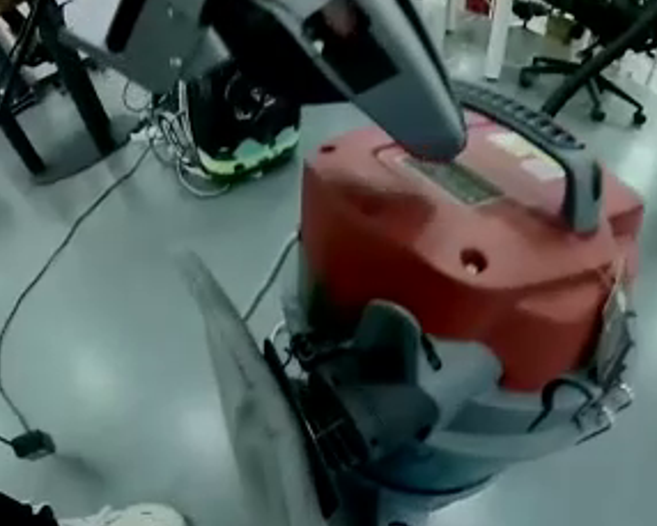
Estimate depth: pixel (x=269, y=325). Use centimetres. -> 63.7 cm
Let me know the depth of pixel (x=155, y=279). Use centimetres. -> 73.4 cm
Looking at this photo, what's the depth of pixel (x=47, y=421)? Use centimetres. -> 49.8 cm
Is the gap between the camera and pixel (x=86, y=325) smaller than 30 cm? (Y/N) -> N
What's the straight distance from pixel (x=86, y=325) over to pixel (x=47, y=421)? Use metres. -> 0.224 m
